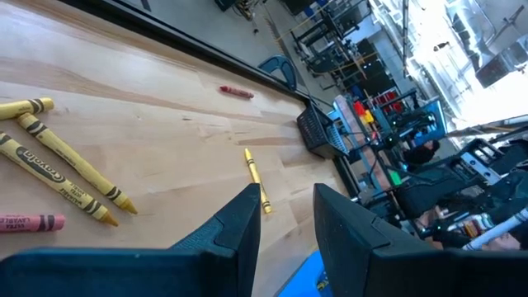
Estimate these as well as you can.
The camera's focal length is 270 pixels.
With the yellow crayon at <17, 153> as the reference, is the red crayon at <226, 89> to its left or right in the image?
right
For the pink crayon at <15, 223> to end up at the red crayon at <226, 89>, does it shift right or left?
right
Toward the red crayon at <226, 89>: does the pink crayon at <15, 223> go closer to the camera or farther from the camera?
farther
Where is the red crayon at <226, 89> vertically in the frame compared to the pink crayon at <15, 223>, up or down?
up
